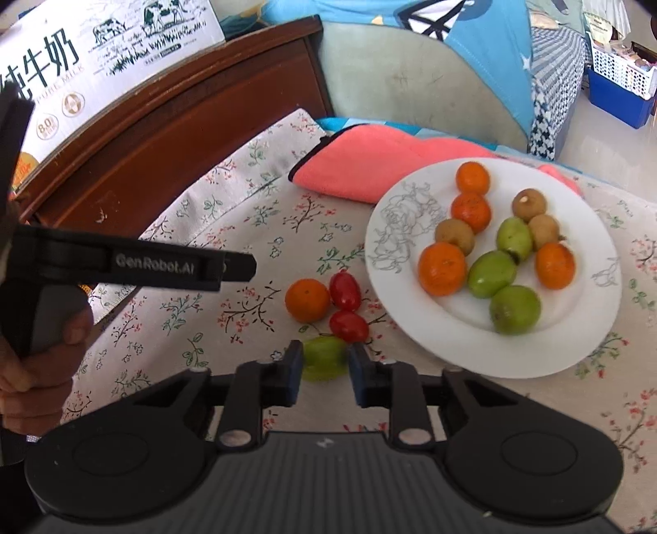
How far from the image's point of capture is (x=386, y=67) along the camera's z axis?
34.4 centimetres

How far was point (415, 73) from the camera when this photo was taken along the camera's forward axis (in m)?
0.322

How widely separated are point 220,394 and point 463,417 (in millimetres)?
70

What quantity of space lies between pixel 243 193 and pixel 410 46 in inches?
11.27

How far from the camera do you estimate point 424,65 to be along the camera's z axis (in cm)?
30.4

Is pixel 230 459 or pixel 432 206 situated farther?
pixel 432 206

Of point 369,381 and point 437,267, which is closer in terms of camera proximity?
point 369,381

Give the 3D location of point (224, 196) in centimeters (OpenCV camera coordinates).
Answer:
(-12.0, -9.7, 35.0)

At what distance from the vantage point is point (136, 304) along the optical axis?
286mm

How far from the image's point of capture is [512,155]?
0.287 meters

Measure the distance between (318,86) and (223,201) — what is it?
257 millimetres

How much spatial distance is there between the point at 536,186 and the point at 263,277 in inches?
10.08

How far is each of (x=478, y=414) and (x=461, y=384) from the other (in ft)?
0.054

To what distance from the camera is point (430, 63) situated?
11.61 inches

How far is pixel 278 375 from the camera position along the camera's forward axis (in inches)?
3.75

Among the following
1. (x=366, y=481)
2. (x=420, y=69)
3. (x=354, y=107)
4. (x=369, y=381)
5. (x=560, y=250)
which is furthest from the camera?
(x=354, y=107)

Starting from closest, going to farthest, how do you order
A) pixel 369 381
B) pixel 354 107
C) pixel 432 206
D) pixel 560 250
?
pixel 369 381 < pixel 560 250 < pixel 432 206 < pixel 354 107

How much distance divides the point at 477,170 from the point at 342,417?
0.212 m

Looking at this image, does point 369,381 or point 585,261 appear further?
point 585,261

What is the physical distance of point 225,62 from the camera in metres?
0.290

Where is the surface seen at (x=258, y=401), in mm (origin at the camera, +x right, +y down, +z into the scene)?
(-16, 31, 71)

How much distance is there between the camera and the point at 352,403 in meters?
0.170

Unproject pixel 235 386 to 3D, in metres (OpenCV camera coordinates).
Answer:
(-0.024, 0.030, 0.077)
